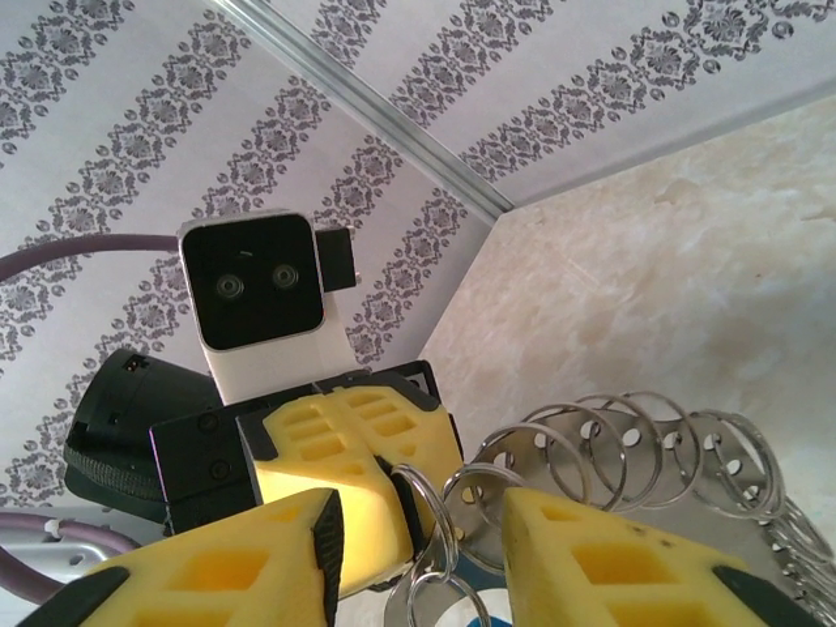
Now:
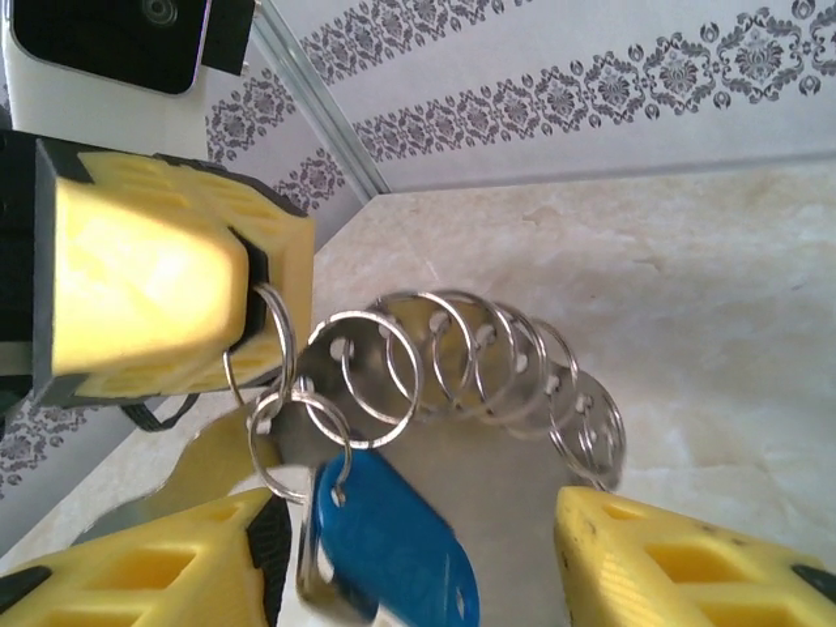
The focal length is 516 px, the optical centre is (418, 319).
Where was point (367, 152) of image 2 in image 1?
[480, 176]
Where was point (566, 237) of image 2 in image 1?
[710, 210]
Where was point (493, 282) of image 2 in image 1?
[636, 284]
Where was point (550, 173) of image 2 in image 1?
[677, 137]
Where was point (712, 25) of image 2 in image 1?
out of view
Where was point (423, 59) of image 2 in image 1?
[505, 72]
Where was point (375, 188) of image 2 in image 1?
[498, 208]
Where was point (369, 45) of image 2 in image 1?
[449, 79]
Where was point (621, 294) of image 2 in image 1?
[794, 265]
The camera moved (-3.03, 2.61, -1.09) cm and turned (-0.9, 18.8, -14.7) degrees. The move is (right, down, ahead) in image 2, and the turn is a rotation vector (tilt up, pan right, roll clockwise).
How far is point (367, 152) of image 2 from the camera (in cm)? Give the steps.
Same point in image 1: (480, 176)
Lens distortion: small
Without the rotation = (480, 176) rotated by (0.9, -18.8, 14.7) degrees = (347, 166)
Shift in x = 347 - 367 = -20 px
Pixels from centre = 347 - 418 = -71 px
Depth = (focal length × move right - pixels from centre × move ahead) / shift = (516 × (-3.03) - (-71) × (-1.09)) / (-20) = (-1563.48 - 77.39) / (-20) = -1640.87 / (-20) = 82.0 cm
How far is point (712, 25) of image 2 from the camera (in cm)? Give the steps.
Same point in image 1: out of view, so can't triangulate
Depth ≈ 38.6 cm
